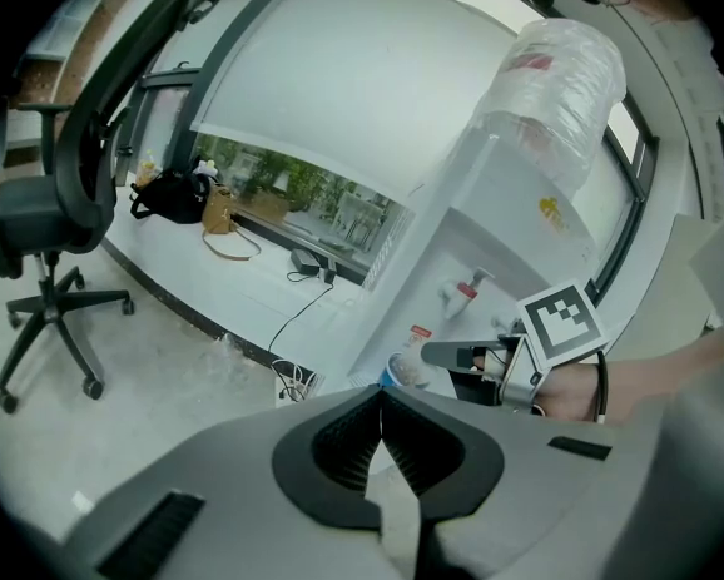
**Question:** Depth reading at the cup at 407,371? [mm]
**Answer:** 274 millimetres.

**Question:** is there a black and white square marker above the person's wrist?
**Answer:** yes, there is

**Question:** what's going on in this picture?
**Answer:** a wide-angle view of a bright room shows a gripper holding a cup at a white water dispenser, near a window ledge with bags on it and a black office chair.

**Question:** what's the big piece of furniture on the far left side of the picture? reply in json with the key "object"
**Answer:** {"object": "office chair"}

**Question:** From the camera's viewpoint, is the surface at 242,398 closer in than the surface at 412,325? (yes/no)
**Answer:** No.

